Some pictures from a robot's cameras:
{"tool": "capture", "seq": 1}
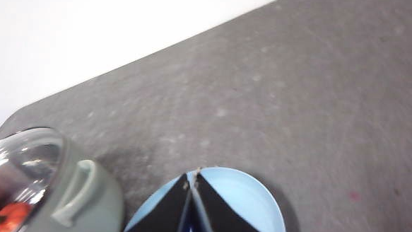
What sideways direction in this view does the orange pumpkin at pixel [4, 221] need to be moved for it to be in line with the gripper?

right

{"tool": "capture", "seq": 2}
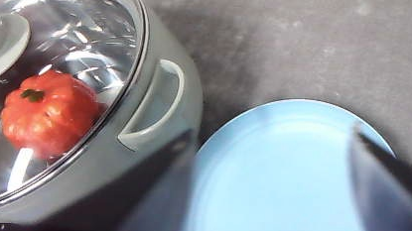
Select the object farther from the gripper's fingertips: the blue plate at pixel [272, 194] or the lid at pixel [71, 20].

lid

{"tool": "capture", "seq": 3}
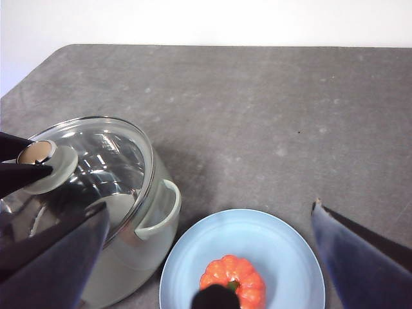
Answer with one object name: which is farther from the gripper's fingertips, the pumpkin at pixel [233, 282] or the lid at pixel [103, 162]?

lid

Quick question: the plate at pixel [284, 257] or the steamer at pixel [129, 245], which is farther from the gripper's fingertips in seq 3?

plate

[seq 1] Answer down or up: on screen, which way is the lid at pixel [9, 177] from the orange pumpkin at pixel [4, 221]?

up

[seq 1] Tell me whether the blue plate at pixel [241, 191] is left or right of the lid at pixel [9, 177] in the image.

right

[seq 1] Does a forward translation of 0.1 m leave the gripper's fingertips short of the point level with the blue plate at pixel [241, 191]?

yes

